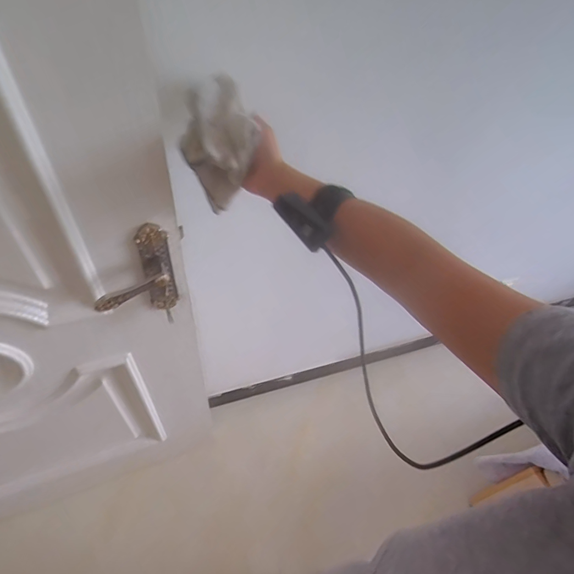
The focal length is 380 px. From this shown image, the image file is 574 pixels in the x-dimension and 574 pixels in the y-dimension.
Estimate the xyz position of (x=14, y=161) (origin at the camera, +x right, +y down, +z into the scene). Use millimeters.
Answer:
(-319, -146, 445)

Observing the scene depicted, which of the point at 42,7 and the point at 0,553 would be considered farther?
the point at 0,553

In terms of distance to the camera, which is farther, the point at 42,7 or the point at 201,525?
the point at 201,525

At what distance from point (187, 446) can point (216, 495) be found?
0.188 m

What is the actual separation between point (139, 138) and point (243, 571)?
1315 mm

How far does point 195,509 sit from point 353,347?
0.803 m

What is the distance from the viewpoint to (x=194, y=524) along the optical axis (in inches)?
50.15

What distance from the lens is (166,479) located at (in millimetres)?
1291

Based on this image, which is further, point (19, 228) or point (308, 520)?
point (308, 520)

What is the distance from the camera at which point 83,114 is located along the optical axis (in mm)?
446

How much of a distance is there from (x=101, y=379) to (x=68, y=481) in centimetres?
58.6

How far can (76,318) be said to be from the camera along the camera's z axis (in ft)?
2.203

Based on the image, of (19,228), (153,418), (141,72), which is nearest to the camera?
(141,72)

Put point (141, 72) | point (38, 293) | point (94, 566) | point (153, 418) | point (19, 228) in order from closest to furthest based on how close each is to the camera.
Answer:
point (141, 72), point (19, 228), point (38, 293), point (153, 418), point (94, 566)

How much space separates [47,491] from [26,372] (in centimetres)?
67.8

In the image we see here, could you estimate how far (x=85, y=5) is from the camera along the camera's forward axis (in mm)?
380

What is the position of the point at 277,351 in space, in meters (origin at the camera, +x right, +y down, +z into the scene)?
(-0.040, 0.281, 1.658)

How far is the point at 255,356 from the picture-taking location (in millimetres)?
1688

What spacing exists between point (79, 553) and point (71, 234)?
1157 mm

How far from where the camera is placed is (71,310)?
25.93 inches

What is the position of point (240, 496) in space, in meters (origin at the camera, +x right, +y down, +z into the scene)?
(-0.157, 0.705, 1.284)

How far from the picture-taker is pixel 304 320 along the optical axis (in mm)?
1569

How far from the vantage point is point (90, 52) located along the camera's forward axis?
0.408 metres
